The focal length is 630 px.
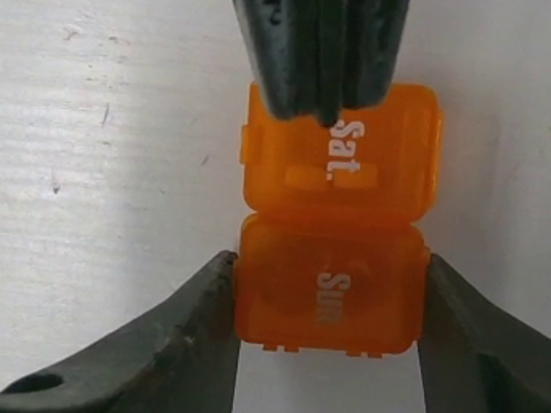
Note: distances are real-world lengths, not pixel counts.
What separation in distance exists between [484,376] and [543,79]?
9.1 centimetres

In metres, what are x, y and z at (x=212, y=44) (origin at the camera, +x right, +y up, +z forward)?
(-0.014, 0.038, 0.146)

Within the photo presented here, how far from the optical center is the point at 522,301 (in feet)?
0.50

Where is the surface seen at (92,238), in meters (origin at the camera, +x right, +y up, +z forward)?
(-0.044, -0.008, 0.155)

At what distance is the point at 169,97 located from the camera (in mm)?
149

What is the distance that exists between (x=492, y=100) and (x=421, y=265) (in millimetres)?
46

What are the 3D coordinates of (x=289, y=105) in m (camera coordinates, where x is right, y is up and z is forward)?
(0.002, 0.010, 0.063)

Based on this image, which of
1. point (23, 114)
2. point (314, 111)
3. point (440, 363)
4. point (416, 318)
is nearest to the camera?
point (314, 111)

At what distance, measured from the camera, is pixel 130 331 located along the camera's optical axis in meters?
0.10

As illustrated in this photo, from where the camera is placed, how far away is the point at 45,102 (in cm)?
15.1

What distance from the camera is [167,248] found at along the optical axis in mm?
155

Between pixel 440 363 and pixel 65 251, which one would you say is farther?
pixel 65 251

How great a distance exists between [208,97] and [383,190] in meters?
0.05

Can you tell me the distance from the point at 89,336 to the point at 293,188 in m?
0.07

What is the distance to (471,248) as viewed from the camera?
152 mm

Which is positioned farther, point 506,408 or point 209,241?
point 209,241

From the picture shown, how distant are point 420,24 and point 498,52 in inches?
0.79

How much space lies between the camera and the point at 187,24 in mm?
146

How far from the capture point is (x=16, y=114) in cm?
15.1

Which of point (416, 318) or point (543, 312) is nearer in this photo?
point (416, 318)

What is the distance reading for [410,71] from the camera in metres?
0.14

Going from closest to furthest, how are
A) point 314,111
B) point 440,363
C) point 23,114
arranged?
point 314,111 → point 440,363 → point 23,114
